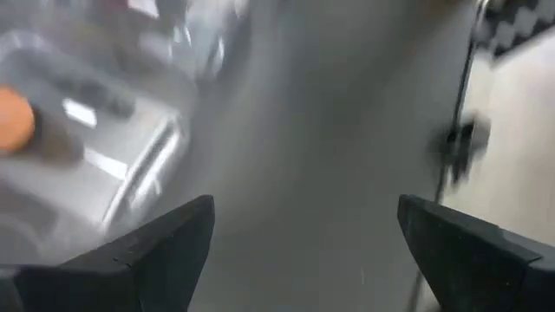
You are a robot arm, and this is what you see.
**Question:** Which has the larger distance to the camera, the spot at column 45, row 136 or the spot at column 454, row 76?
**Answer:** spot at column 454, row 76

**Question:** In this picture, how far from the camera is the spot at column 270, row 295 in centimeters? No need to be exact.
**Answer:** 31

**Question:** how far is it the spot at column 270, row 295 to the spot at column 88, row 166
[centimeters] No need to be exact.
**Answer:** 24

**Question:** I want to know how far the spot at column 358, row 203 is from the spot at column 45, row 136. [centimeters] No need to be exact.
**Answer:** 37

